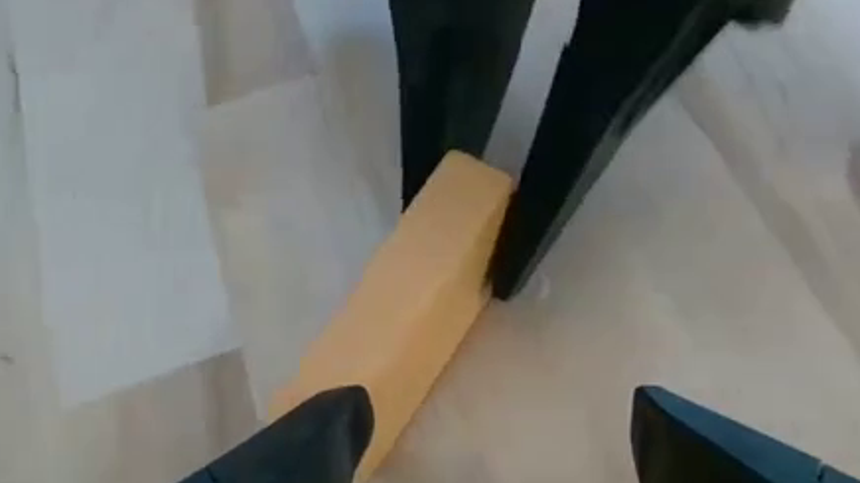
<question>If the gripper were to line up with the yellow-orange bar block at pixel [389, 342], would it shift left or right?</question>
<answer>left</answer>
<question>How far does the TCP still need to travel forward to reach the level of the yellow-orange bar block at pixel [389, 342]?</question>
<answer>0.3 inches</answer>
<question>In the wrist cam view, is the yellow-orange bar block at pixel [389, 342] up or down from where the gripper points, and by how much?</question>
<answer>up by 0.4 inches</answer>
